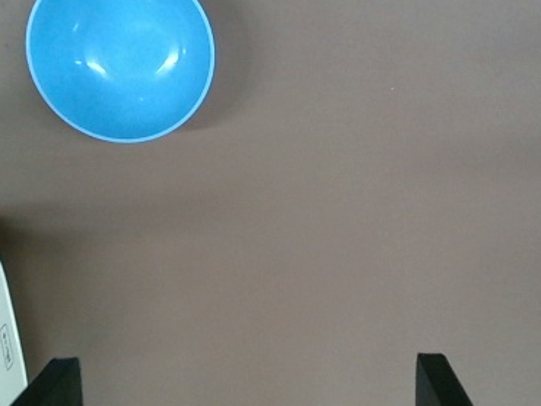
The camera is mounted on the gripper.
**How far back from the lens is pixel <446, 326>, in centimeters? A rough figure will do. Return JSON.**
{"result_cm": 57}

**What distance is pixel <203, 159> from the camera at, in centimeters? A rough figure will do. Return JSON.**
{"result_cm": 50}

**Estimate the distance between the camera and pixel <222, 273>. Answer in centimeters. A rough figure will do. Return JSON.**
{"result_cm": 54}

**Checking: how far is pixel <446, 326> from pixel <168, 171>, in centimeters? A rough figure will do. Return JSON.**
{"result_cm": 31}

**distance camera pixel <330, 56>
Answer in centimeters. A rough figure will do. Return JSON.**
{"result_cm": 47}

**From this vantage point, how far off is pixel <462, 317>, in centimeters? A rough figure will do. Return JSON.**
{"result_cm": 57}

**Work out how far pixel <286, 310> is from the camera's viewpoint. Answer in centimeters. A rough figure will do. Return JSON.**
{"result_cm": 55}

